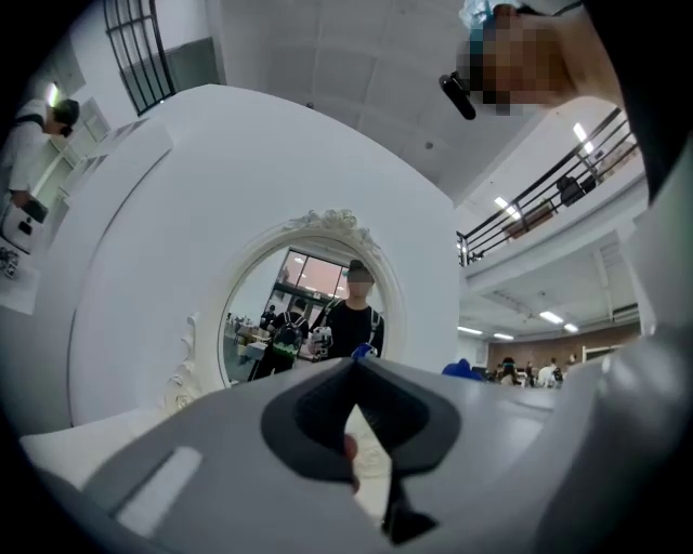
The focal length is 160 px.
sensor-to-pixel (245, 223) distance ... 0.460 m
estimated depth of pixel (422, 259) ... 0.577 m
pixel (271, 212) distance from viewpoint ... 0.497 m
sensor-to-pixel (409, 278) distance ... 0.533 m
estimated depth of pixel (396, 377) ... 0.080 m
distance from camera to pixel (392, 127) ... 3.020 m
